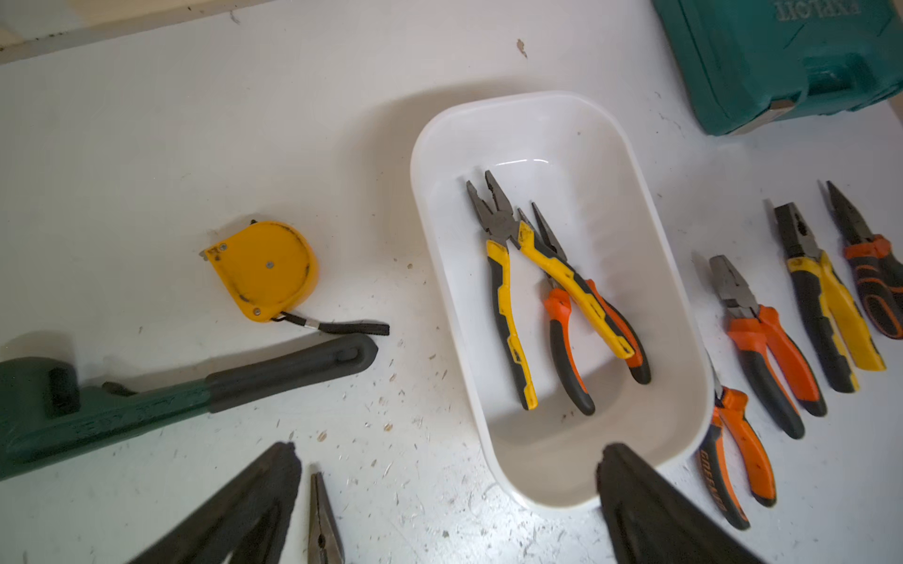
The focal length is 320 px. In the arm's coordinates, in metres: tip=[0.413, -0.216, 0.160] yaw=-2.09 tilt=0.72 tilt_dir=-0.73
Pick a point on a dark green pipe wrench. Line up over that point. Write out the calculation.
Dark green pipe wrench: at (95, 426)
Spot straight below the gripper: (415, 398)
Offset right in the image: about -0.190 m
Offset up in the image: about -0.008 m
Image right, in the arm's axes = (cos(yaw), sin(yaw)) = (cos(-2.09), sin(-2.09)) = (-0.496, -0.868)
Image up, in the arm's axes = (-sin(yaw), cos(yaw)) = (0.868, -0.496)
Move = offset right * image right + offset up * image up = -0.190 * (-0.496, -0.868) + (-0.008) * (0.868, -0.496) = (0.087, 0.169) m
Goal = tip + move = (0.413, -0.216) + (0.087, 0.169) = (0.500, -0.047) m
Length of the move = sqrt(0.087^2 + 0.169^2) = 0.190 m
Lined up already (within 0.02 m)? 0.190 >= 0.02, so no
